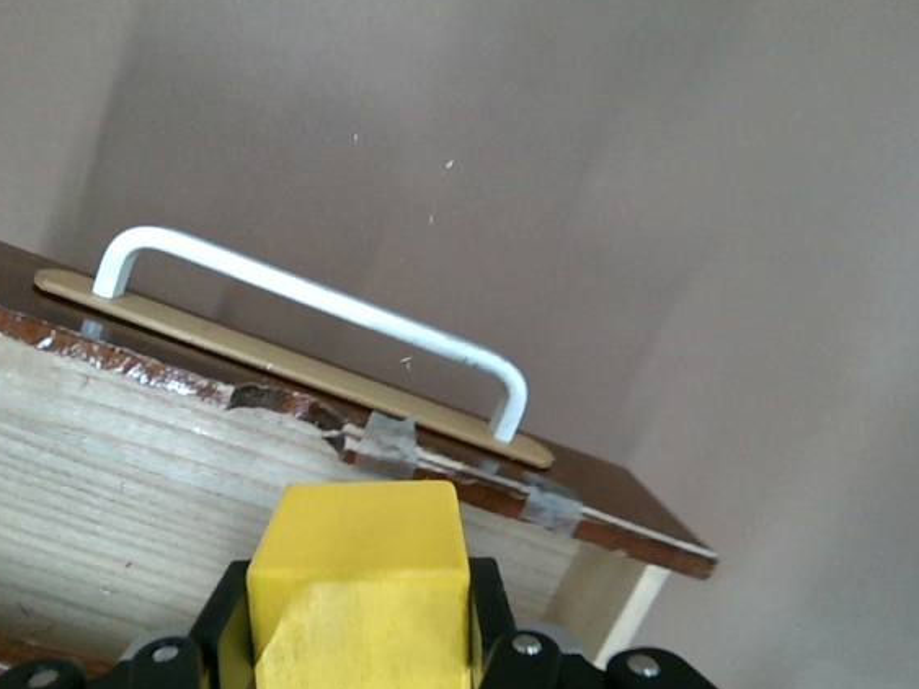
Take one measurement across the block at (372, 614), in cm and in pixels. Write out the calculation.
Physical span ≈ 4.8 cm
Endpoints: (248, 614), (474, 614)
Span in the image = 474 - 248 = 226 px
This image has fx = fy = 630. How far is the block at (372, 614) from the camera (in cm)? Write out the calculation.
Distance from the camera = focal length × physical span / span in the image = 630 × 4.8 / 226 = 13.4 cm
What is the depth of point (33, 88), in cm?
33.8
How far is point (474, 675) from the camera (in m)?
0.13
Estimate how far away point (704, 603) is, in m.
0.46
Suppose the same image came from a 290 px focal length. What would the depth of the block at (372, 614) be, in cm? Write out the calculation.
Distance from the camera = focal length × physical span / span in the image = 290 × 4.8 / 226 = 6.2 cm
